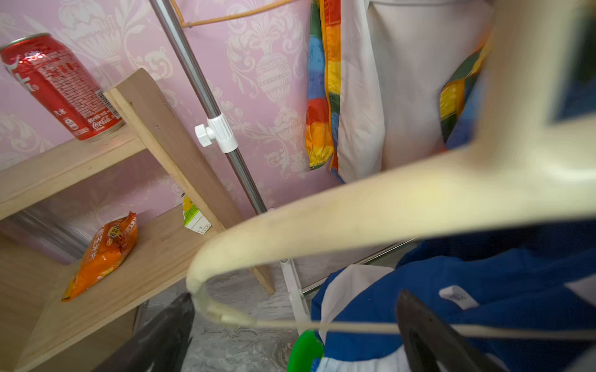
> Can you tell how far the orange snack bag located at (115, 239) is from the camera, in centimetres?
About 40.3 cm.
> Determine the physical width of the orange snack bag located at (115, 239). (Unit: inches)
About 2.6 in.
